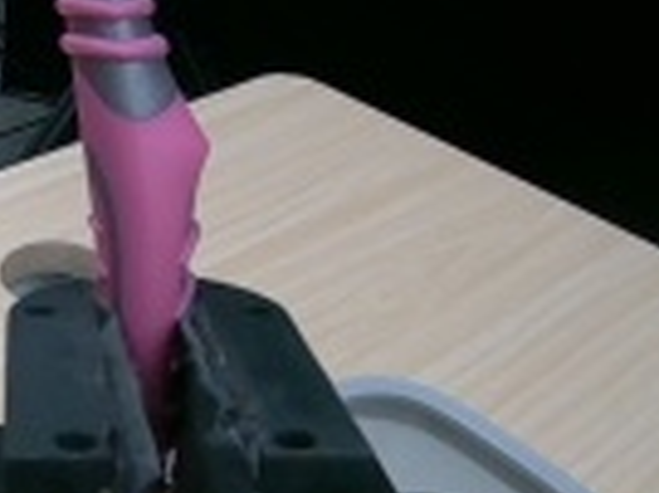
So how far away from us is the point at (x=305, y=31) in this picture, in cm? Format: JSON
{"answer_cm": 131.3}

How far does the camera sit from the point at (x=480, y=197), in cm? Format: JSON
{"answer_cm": 57.6}

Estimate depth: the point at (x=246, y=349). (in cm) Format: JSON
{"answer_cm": 9.4}

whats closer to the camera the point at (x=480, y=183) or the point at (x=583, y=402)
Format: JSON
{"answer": "point at (x=583, y=402)"}

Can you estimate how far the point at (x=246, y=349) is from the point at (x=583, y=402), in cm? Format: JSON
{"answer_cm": 38.2}

